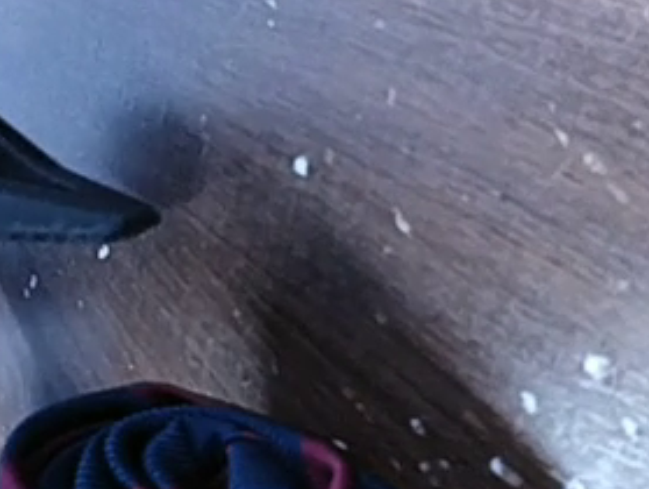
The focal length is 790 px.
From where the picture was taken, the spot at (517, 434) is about 8.7 centimetres away.
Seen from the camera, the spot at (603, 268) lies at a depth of 7.8 centimetres.
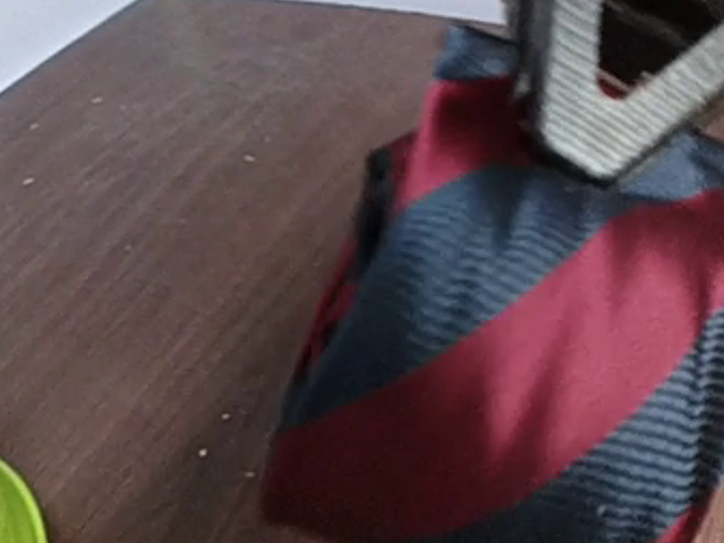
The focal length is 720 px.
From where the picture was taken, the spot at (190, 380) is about 35.0 centimetres away.
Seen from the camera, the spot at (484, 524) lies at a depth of 8.3 centimetres.
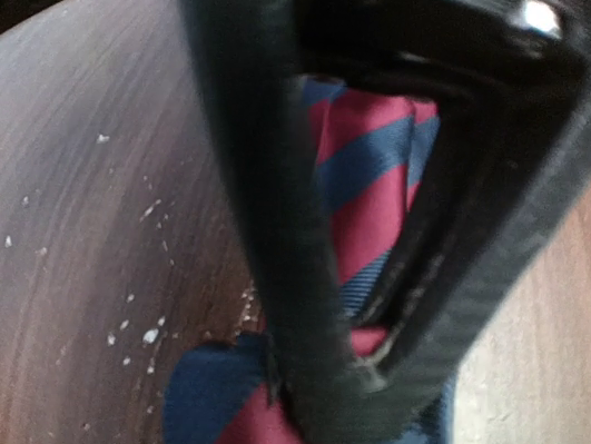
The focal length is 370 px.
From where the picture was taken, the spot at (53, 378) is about 10.8 centimetres away.
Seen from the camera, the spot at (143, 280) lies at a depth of 12.5 centimetres.
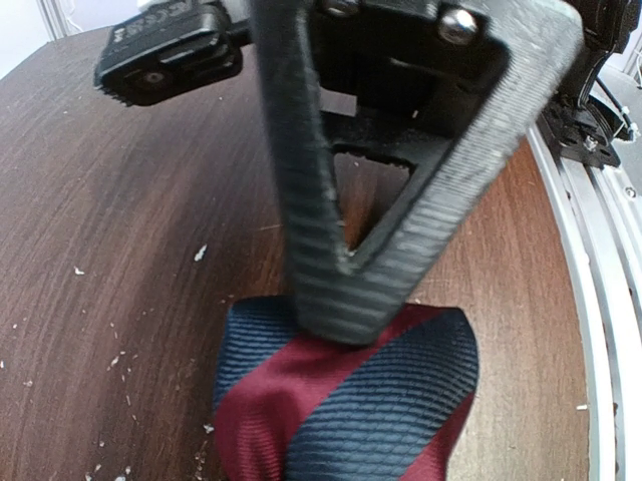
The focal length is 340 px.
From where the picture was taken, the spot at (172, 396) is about 11.0 centimetres away.
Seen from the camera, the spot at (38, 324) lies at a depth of 12.0 centimetres.
